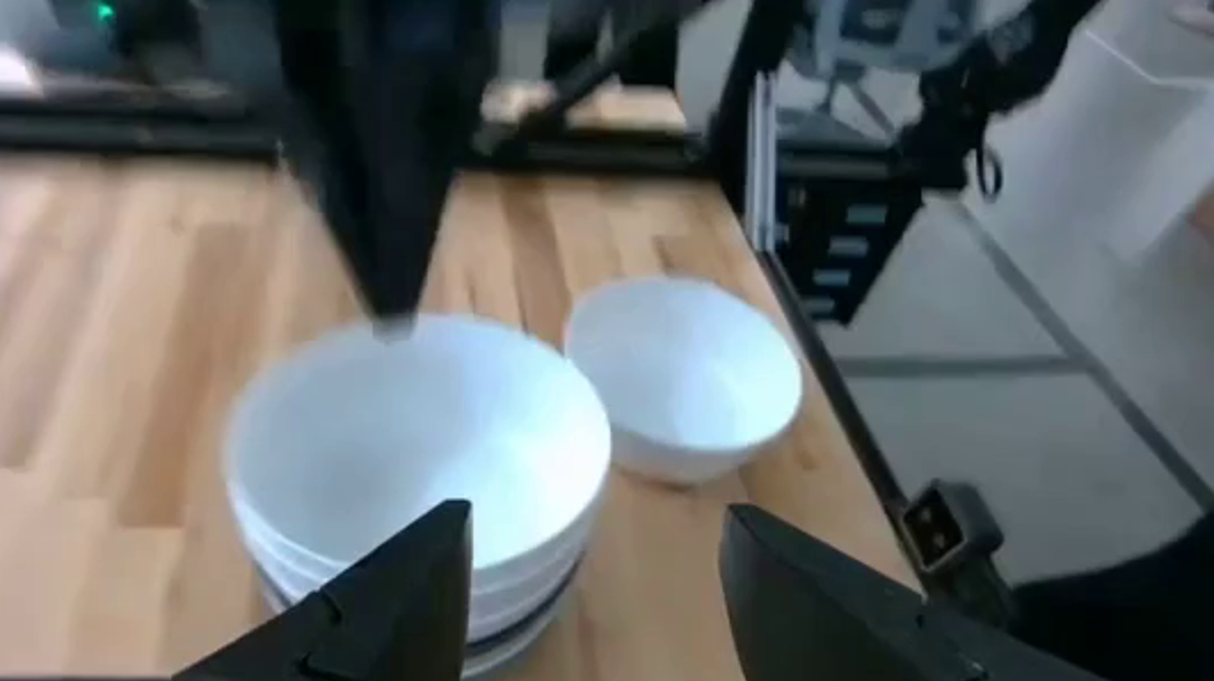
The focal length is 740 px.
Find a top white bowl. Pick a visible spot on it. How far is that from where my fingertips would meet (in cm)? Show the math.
Where the fingertips would meet: pixel (610, 540), depth ≈ 11.0 cm
Top white bowl: pixel (392, 423), depth ≈ 35.5 cm
Ahead = object depth - fingertip depth = 35.5 - 11.0 = 24.5 cm
Right of the fingertips ≈ -8.2 cm
Down from the fingertips ≈ -1.3 cm
Straight-line distance = √(ahead² + right² + down²) = √(24.5² + (-8.2)² + (-1.3)²) = 25.9 cm
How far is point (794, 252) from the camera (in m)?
0.81
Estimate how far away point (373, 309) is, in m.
0.18
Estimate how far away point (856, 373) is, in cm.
184.8
